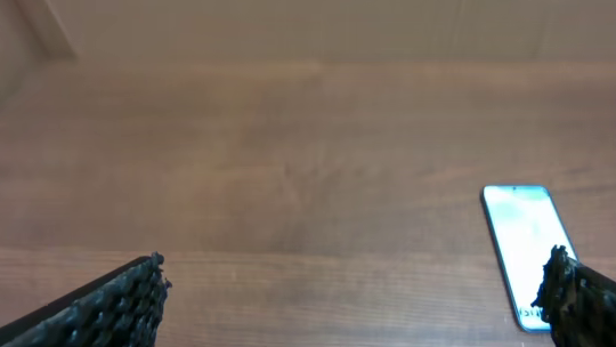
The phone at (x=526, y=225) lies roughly 36.3 centimetres from the fingertips.
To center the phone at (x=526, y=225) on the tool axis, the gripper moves 19.8 centimetres to the right and 17.7 centimetres down.
